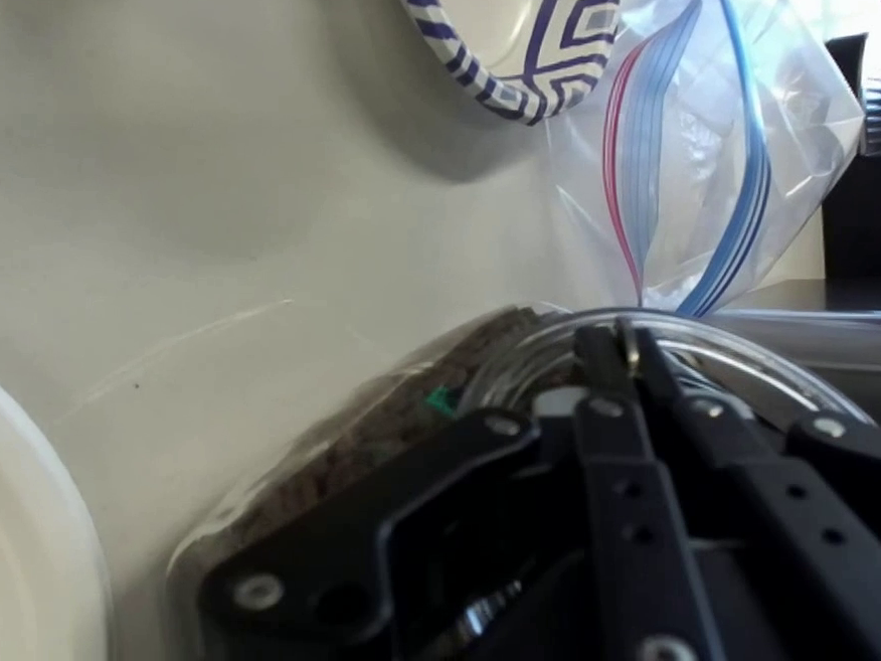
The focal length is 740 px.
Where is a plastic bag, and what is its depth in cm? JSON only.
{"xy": [701, 151], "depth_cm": 33.4}
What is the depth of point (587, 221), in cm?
38.5
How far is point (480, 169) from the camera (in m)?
0.331
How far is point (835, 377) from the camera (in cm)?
43.8
